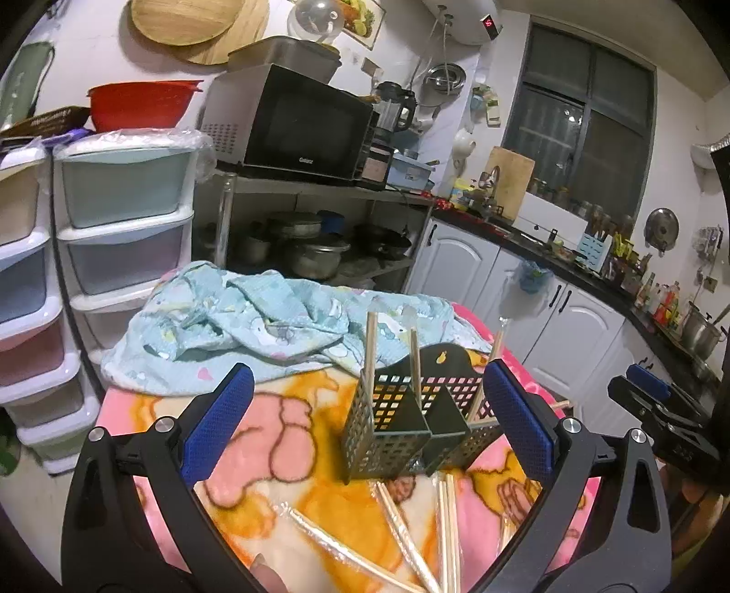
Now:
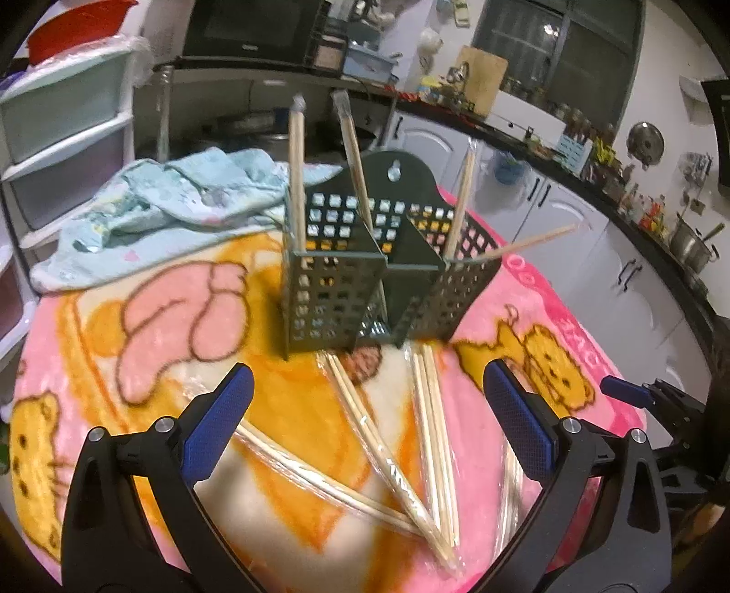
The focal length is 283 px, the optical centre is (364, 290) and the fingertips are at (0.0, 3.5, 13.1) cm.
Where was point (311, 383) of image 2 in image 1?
[364, 502]
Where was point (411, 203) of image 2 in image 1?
[450, 377]
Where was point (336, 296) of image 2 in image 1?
[392, 452]
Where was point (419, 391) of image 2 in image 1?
[441, 508]
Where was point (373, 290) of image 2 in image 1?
[419, 448]
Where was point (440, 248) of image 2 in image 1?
[467, 402]
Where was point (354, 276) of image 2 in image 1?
[407, 442]
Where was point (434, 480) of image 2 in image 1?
[446, 567]
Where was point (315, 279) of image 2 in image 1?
[381, 445]
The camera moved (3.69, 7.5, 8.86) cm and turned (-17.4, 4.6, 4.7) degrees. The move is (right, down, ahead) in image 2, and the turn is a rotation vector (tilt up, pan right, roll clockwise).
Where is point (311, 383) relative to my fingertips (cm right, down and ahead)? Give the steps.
Same point in image 1: (364, 502)
Lens distortion: too large to triangulate
Estimated depth ≈ 21.8 cm
Right of the camera ≈ -4.3 cm
Down from the camera ≈ 7.6 cm
From the fingertips = (right, down, depth) - fingertips = (-4.3, 7.6, 21.8) - (0.0, 3.5, 13.1) = (-4.3, 4.1, 8.7) cm
Between the fingers? no
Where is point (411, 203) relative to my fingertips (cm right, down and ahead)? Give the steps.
Same point in image 1: (450, 377)
Lens distortion: too large to triangulate
Estimated depth ≈ 24.7 cm
Right of the camera ≈ 4.3 cm
Down from the camera ≈ -8.0 cm
From the fingertips = (right, down, depth) - fingertips = (4.3, -8.0, 24.7) - (0.0, 3.5, 13.1) = (4.3, -11.5, 11.6) cm
Between the fingers? no
